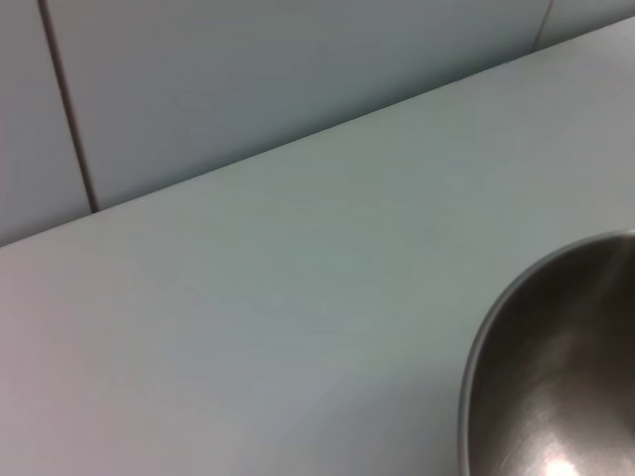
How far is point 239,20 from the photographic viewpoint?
0.32 metres

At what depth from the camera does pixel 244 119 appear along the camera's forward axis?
0.37 metres

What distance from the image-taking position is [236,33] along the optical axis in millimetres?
326

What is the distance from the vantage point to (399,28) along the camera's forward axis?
0.40 metres

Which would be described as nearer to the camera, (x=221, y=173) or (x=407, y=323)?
(x=407, y=323)

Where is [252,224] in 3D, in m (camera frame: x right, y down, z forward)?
(-0.033, -0.009, 0.347)

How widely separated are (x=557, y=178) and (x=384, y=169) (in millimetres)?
111

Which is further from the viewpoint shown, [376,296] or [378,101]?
[378,101]

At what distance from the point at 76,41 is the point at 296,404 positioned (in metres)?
0.19

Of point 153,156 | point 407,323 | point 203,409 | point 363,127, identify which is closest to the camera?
point 203,409

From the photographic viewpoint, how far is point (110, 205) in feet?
1.17

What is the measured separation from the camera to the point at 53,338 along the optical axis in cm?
28.9

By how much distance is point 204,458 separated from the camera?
0.26 m

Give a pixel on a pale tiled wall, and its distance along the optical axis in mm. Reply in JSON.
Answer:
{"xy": [249, 80], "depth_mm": 353}

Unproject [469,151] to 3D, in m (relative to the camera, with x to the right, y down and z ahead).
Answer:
(0.106, -0.060, 0.403)

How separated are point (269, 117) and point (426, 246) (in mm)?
129

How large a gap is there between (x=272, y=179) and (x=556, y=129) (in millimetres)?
205

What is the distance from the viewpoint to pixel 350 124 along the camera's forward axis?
16.27 inches
